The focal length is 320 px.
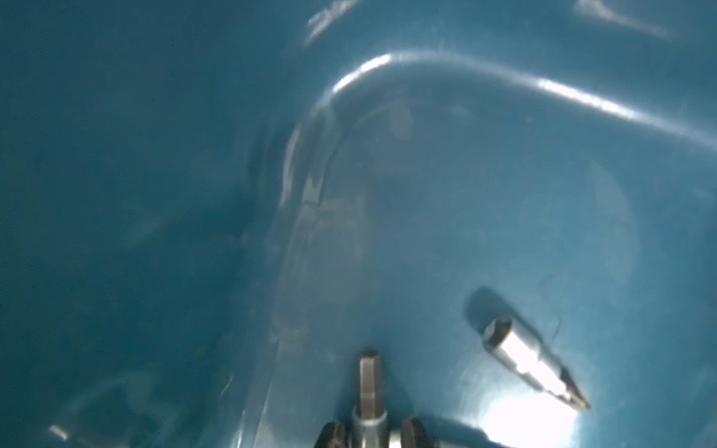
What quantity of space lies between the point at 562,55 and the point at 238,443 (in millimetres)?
127

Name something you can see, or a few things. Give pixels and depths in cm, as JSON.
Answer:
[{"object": "storage box", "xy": [535, 186], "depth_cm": 8.1}]

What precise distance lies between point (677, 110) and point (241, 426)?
0.13m

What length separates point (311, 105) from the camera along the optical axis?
82 millimetres

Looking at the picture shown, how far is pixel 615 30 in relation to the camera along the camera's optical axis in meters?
0.07

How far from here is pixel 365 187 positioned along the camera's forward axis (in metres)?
0.08

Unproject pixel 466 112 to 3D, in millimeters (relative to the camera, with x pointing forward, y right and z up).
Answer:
(80, 26, 25)

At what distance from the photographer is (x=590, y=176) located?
3.14 inches

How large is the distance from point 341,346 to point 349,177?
0.142 ft

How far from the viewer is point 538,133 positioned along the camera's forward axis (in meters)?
0.08

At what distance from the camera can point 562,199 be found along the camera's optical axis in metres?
0.08

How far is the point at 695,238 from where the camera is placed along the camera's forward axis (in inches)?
3.13

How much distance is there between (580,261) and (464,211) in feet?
0.10

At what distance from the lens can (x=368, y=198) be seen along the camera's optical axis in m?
0.08

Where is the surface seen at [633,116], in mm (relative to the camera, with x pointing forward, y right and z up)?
(77, 64, 23)
